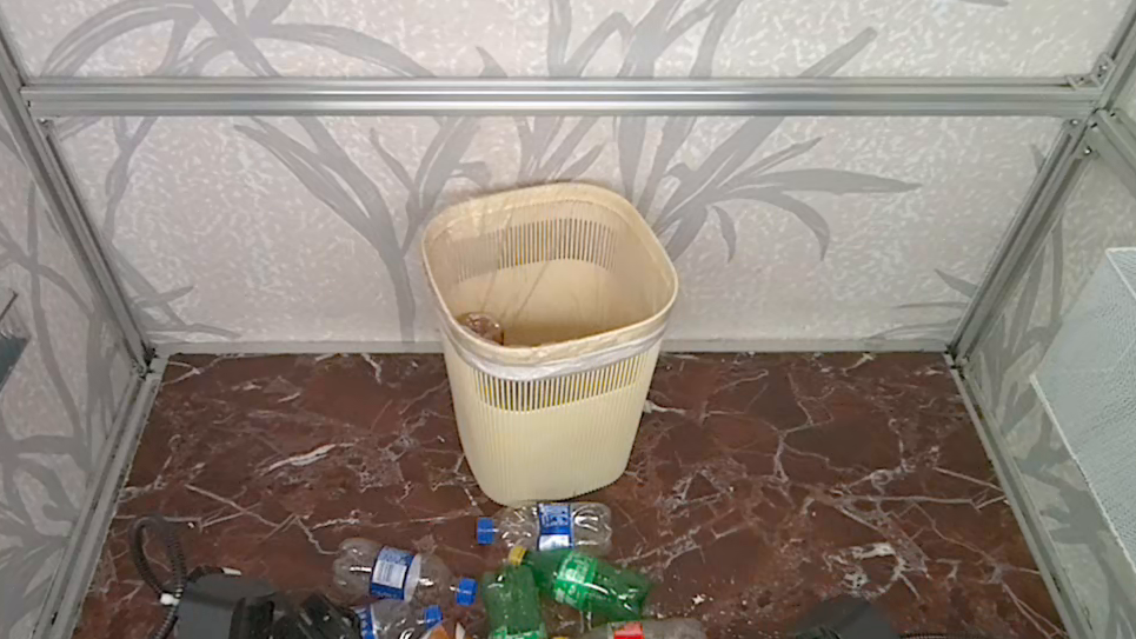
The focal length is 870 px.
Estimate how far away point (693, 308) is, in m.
1.242
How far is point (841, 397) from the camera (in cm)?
119.7
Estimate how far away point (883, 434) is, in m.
1.154
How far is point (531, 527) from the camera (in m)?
1.021
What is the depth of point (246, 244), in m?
1.150
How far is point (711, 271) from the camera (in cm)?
119.5
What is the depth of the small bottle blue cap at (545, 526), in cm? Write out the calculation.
Edge pixels: (475, 526), (615, 526)
Physical size ≈ 16.5 cm
Apparent size = 615 - 475 = 140 px
Depth = focal length * physical size / apparent size = 870 * 16.5 / 140 = 102.5 cm
